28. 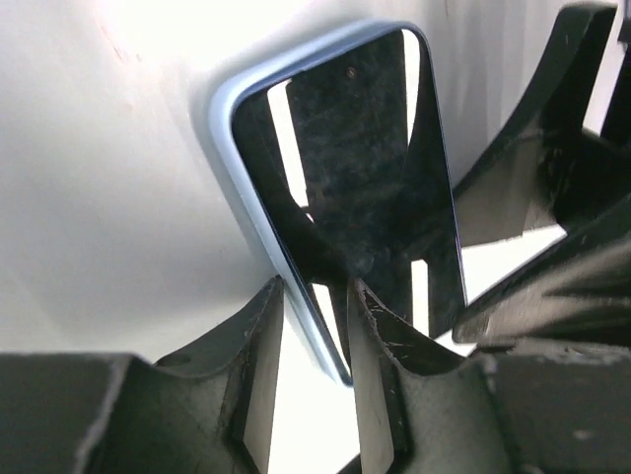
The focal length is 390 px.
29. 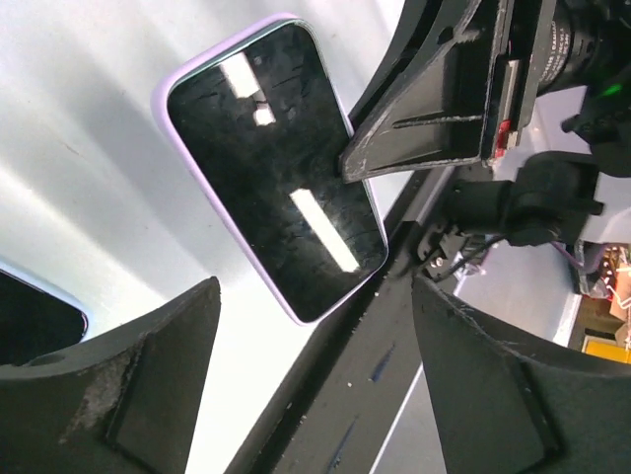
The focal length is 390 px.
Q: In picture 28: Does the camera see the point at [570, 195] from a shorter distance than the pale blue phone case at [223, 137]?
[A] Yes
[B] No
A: B
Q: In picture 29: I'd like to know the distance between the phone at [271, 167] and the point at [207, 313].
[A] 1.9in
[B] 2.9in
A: B
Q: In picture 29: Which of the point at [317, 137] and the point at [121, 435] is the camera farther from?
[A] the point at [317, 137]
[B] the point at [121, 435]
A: A
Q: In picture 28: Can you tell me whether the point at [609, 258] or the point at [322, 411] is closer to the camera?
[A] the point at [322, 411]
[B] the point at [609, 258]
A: B
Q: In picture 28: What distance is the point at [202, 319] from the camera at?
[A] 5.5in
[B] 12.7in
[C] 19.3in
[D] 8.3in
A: A
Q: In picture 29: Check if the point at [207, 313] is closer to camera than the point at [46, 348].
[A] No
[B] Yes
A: B
